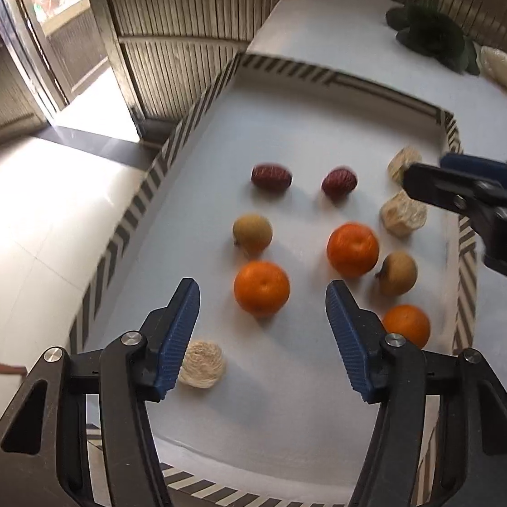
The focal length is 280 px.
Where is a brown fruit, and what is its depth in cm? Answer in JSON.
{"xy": [268, 176], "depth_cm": 19.4}
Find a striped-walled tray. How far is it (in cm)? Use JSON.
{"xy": [84, 317], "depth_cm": 13.1}
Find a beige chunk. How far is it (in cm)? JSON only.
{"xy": [402, 215], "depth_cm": 17.8}
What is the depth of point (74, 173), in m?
1.182
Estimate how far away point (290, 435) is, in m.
0.130
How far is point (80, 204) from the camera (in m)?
1.105
